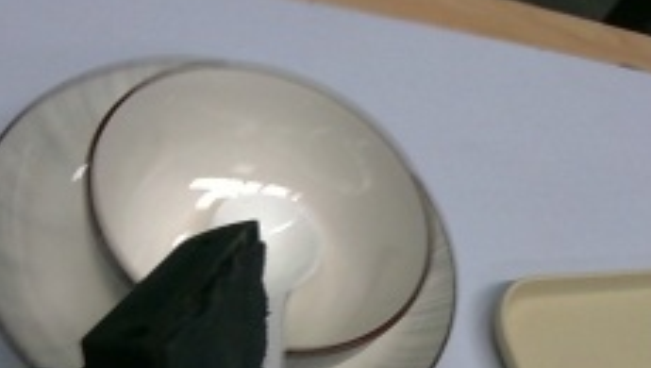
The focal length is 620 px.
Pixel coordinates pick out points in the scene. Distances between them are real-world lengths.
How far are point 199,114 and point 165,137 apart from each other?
0.62 inches

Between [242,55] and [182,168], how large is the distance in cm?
13.5

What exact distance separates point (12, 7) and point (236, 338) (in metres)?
0.291

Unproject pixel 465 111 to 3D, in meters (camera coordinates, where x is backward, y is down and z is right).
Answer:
(-0.400, -0.047, 0.092)

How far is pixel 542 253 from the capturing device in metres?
0.339

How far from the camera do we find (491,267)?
0.319 m

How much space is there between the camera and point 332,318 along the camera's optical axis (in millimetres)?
234

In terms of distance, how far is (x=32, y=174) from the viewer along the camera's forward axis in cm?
24.1

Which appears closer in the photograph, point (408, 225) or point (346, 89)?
point (408, 225)

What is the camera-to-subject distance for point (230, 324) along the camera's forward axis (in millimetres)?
86

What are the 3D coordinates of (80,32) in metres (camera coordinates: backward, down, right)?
(-0.328, -0.073, -0.117)

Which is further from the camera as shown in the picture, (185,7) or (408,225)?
(185,7)

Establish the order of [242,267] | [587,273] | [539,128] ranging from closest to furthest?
[242,267] < [587,273] < [539,128]

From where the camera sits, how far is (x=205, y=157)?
0.245 meters

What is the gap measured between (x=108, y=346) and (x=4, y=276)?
0.164m

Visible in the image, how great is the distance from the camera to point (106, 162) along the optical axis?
200 millimetres

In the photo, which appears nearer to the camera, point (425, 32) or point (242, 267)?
point (242, 267)

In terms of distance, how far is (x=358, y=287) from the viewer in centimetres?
23.7

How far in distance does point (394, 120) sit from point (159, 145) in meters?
0.174

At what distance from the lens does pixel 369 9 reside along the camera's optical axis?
1.551 feet

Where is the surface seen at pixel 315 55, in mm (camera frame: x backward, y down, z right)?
(-382, -76, -4)

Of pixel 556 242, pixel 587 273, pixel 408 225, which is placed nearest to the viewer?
pixel 408 225

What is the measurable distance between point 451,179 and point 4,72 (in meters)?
0.224
